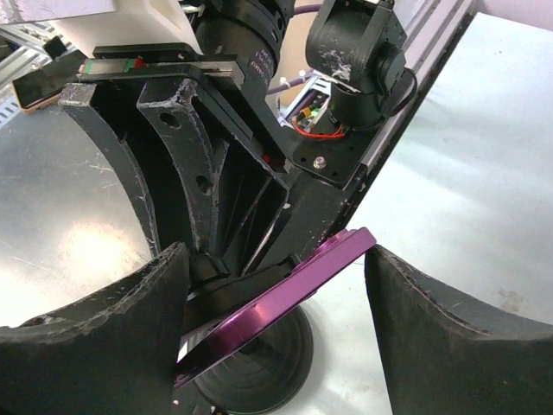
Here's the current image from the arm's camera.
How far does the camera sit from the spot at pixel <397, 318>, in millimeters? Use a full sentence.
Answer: Relative to the camera, the spot at pixel <397, 318> sits at a depth of 111 mm.
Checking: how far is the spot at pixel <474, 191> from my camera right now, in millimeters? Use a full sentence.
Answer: The spot at pixel <474, 191> appears at a camera distance of 375 mm.
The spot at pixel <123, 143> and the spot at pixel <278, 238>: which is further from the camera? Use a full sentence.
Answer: Out of the spot at pixel <123, 143> and the spot at pixel <278, 238>, the one further from the camera is the spot at pixel <278, 238>.
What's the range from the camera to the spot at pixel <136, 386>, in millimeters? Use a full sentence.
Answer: The spot at pixel <136, 386> has a depth from the camera of 92 mm.
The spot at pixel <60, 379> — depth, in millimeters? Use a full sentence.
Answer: The depth at the spot at pixel <60, 379> is 62 mm.
